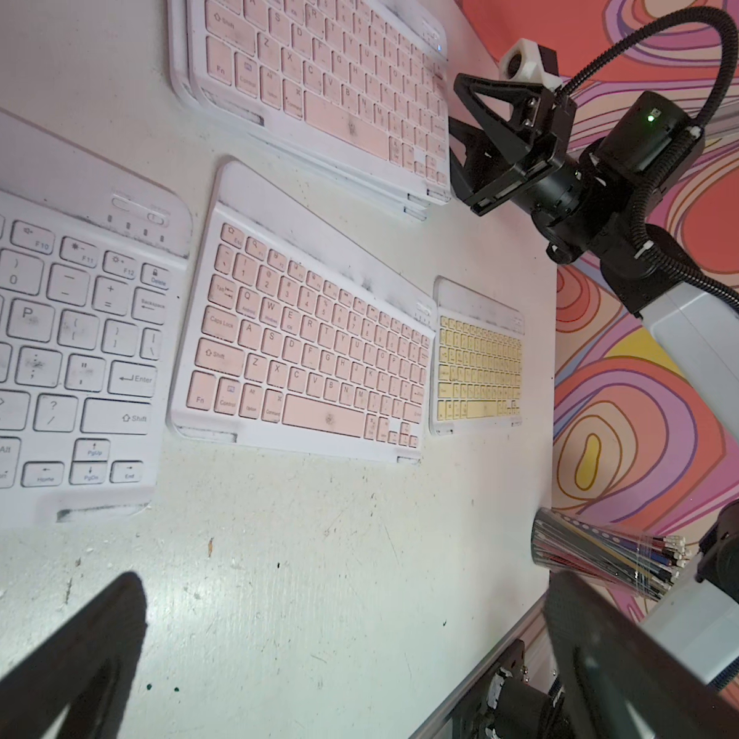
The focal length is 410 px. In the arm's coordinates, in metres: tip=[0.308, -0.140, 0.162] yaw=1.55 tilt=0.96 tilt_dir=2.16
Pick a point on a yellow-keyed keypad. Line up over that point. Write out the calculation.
Yellow-keyed keypad: pixel (480, 355)
Where the gripper would land: (104, 486)
Error right in the picture ≈ 0.402 m
Error up in the picture ≈ 0.067 m
Picture right, in the arm's axes = (cos(yaw), sin(yaw)) = (cos(1.55), sin(1.55)) = (0.021, 1.000)
Picture up, in the arm's axes = (-sin(yaw), cos(yaw)) = (-1.000, 0.021)
Move = error right * picture right + error up * picture up = 0.402 * (0.021, 1.000) + 0.067 * (-1.000, 0.021) = (-0.059, 0.403) m
Goal = tip + move = (0.308, -0.140) + (-0.059, 0.403) = (0.249, 0.263) m
Length of the move = sqrt((-0.059)^2 + 0.403^2) = 0.407 m
Lined up to begin with (within 0.02 m)? 0.407 >= 0.02, so no
